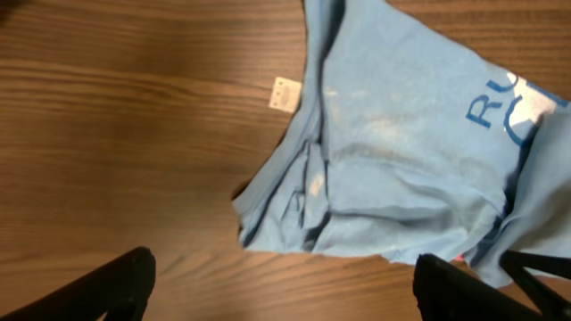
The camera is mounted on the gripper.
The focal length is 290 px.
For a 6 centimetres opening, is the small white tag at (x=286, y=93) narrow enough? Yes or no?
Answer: yes
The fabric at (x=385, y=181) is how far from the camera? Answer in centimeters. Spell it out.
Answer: twenty-nine centimetres
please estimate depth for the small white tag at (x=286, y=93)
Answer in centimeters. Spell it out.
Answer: twenty-four centimetres
